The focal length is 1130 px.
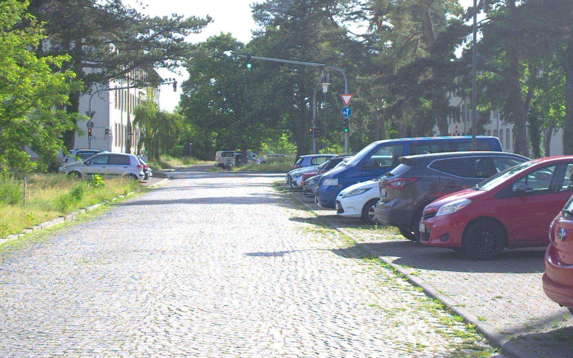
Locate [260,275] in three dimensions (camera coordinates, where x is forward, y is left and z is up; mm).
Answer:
(13656, 317, -1158)

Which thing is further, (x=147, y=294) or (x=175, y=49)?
(x=175, y=49)

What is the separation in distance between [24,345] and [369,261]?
831cm

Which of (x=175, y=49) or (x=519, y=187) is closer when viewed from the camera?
(x=519, y=187)

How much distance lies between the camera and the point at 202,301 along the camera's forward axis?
11.2 meters

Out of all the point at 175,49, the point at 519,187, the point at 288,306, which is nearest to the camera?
the point at 288,306

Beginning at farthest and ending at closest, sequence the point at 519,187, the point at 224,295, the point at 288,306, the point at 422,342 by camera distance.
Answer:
1. the point at 519,187
2. the point at 224,295
3. the point at 288,306
4. the point at 422,342

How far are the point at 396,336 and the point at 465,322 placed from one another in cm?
142

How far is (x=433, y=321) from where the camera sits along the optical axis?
1062 cm

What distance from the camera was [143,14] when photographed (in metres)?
71.6

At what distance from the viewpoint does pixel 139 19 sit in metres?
68.3

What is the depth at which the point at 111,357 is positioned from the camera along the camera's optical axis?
825 centimetres

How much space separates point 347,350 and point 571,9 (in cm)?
4578

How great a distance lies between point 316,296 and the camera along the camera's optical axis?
11987mm

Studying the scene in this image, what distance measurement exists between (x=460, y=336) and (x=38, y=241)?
11330 millimetres

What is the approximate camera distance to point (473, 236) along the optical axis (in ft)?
53.9

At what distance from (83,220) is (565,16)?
1271 inches

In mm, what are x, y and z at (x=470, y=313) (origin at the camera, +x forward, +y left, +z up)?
(11022, -1794, -1300)

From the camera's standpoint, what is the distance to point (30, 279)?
1342 centimetres

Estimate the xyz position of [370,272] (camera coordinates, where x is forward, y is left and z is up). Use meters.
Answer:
(14.91, -1.11, -1.22)

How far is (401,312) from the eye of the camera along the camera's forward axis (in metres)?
11.0

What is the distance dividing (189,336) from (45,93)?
40.8m

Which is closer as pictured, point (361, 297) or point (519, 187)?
point (361, 297)
